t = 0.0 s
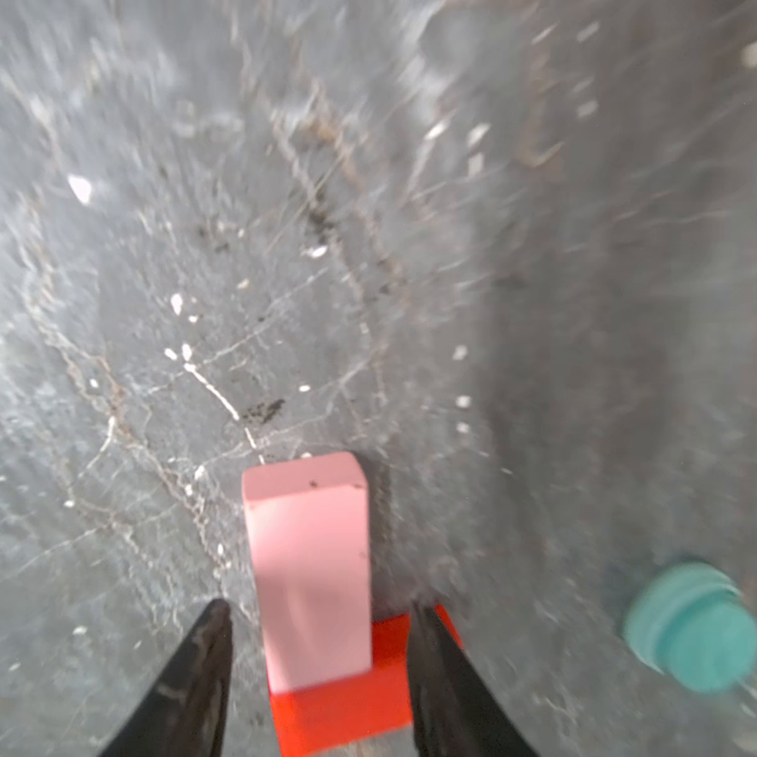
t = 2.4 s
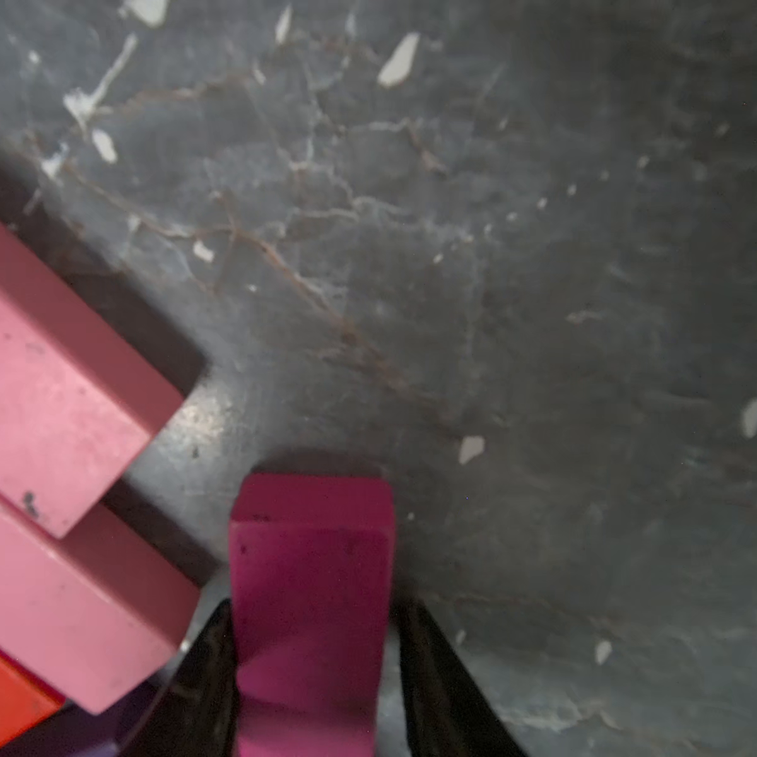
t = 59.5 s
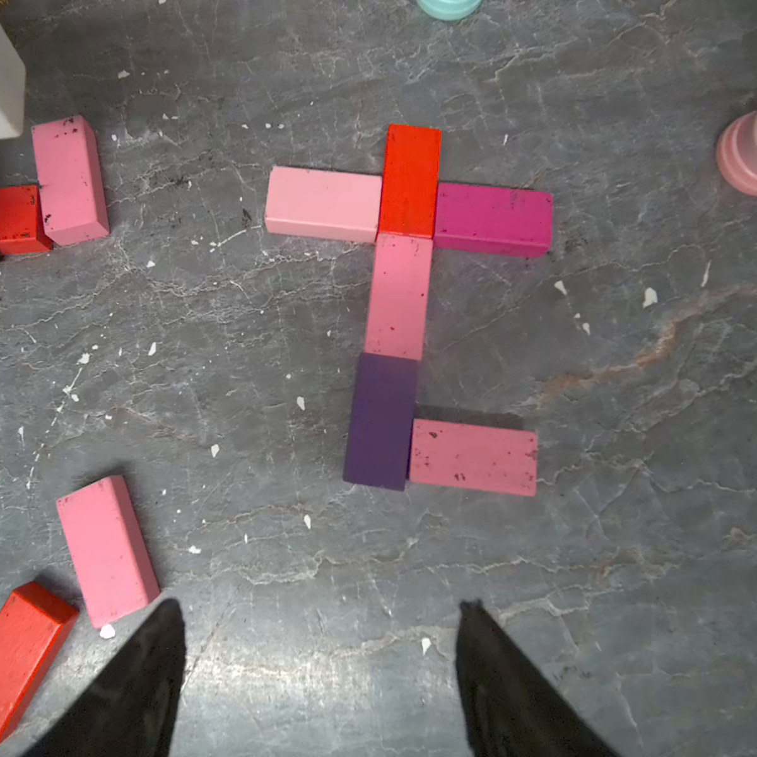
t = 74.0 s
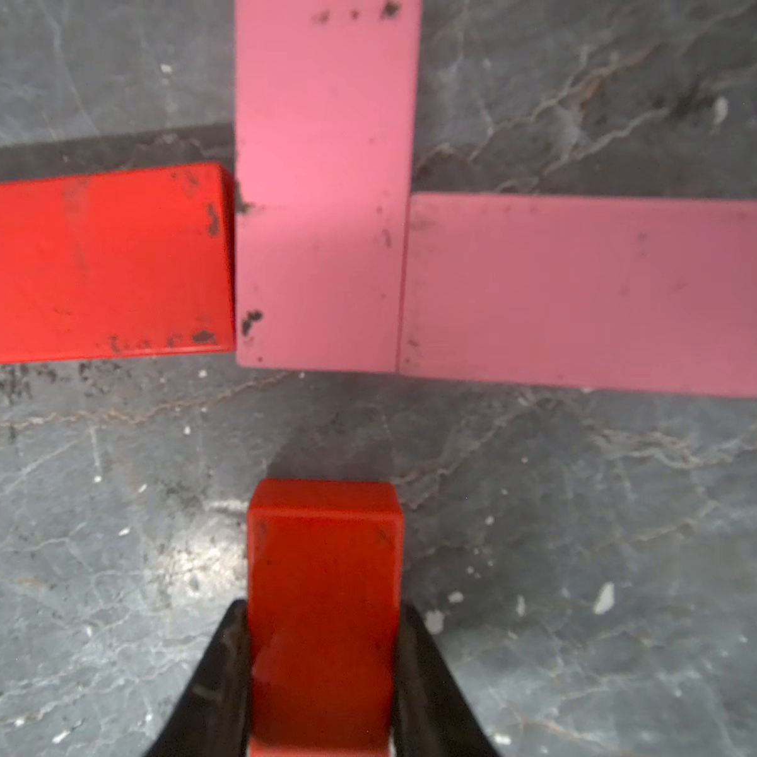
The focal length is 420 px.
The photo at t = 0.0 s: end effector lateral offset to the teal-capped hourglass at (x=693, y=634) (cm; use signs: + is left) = -12.6
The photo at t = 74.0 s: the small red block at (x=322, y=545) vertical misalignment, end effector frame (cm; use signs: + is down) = -2.5
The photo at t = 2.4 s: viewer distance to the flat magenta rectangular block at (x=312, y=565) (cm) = 7.5
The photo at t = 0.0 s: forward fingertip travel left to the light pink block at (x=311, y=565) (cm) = 1.4
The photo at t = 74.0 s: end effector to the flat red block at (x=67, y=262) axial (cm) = 1.4
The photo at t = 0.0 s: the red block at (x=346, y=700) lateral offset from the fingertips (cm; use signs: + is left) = -0.5
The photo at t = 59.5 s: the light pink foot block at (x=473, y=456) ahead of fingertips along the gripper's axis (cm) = 10.6
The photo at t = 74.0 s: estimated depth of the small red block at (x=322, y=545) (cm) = 8.1
